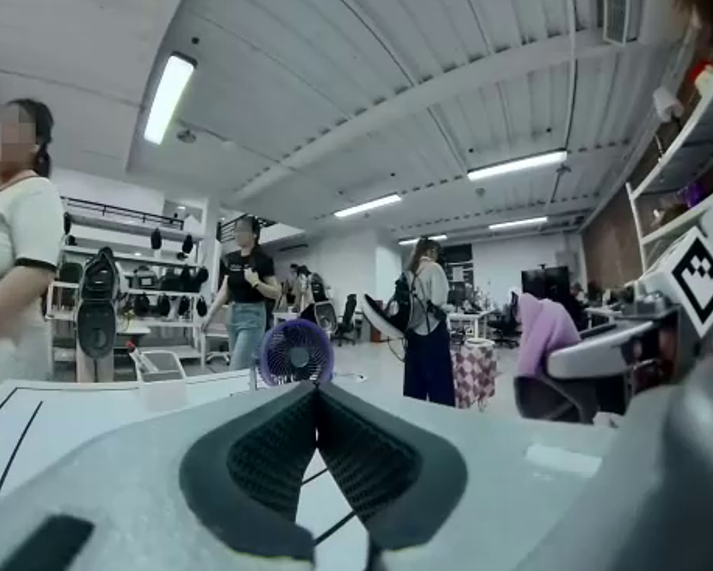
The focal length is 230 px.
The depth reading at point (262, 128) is 2.17 m.
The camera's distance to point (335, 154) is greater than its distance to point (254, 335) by 1.34 m.
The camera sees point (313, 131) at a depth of 2.35 m.
